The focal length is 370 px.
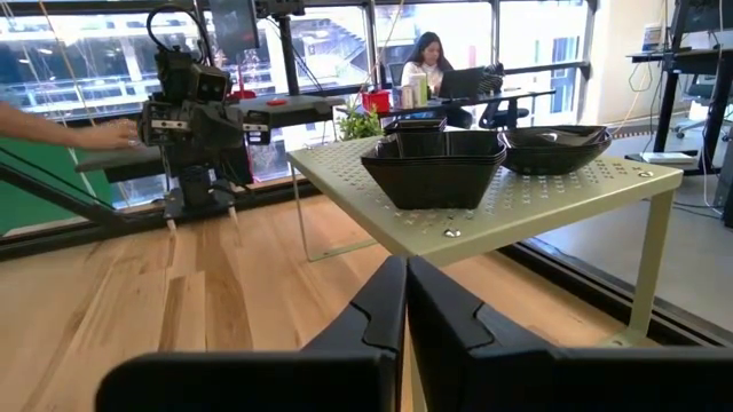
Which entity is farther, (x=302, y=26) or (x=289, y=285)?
(x=302, y=26)

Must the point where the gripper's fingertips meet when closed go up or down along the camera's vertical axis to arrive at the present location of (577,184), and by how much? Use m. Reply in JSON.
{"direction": "up", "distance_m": 0.035}

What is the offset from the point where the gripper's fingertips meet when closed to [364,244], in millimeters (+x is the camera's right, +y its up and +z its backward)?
(-24, -35, -436)

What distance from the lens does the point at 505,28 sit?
3.271m

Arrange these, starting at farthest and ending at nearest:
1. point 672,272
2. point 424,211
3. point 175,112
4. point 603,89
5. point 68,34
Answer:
point 603,89, point 68,34, point 672,272, point 175,112, point 424,211

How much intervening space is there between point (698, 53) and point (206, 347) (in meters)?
3.802

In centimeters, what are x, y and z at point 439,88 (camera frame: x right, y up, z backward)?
(47.7, 86.7, -271.0)

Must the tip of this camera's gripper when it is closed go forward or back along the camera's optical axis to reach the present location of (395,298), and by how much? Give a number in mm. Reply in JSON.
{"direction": "back", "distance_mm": 32}

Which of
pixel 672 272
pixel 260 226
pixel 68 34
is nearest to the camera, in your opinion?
pixel 260 226

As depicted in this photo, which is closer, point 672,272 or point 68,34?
point 672,272

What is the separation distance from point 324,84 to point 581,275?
316.8 centimetres

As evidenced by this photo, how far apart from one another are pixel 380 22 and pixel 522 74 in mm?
1425

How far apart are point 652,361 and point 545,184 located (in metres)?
0.259

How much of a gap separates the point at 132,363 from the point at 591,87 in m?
4.486

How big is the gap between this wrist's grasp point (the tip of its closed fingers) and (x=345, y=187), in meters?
0.213

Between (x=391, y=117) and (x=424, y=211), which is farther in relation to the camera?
(x=391, y=117)

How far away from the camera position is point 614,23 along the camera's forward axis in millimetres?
3570

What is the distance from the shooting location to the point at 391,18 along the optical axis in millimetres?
3088

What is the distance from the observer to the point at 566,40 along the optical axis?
3494mm

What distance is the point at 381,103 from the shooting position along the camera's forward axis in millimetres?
2410

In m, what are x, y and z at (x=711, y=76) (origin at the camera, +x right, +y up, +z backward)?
(2.641, 1.029, -2.886)

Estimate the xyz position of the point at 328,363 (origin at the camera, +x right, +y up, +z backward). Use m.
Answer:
(-0.004, -0.015, -0.035)

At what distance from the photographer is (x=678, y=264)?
1907 millimetres

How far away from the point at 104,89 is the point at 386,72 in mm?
2107

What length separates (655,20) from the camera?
3.698m

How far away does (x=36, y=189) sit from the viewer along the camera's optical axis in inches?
23.11

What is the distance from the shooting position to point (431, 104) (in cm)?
257.2
